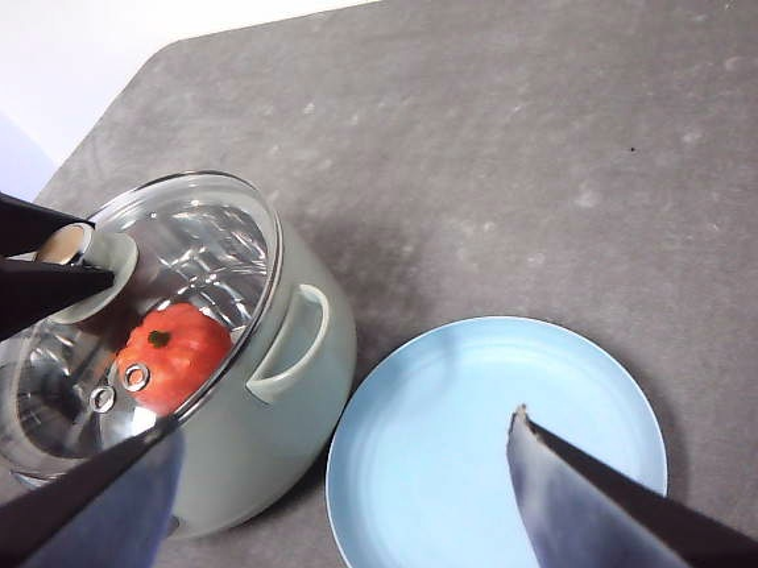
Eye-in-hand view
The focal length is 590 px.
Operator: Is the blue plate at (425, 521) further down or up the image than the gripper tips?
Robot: down
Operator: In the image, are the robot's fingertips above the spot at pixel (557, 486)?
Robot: yes
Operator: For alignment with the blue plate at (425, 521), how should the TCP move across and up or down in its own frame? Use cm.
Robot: 4.9 right; 18.0 down
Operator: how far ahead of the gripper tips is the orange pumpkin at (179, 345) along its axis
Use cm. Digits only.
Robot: 25.0
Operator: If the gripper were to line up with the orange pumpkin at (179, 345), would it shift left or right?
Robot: left
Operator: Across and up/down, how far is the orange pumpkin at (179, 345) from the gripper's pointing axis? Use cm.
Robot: 11.1 left; 9.2 down
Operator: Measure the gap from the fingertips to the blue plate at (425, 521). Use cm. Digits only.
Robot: 26.0
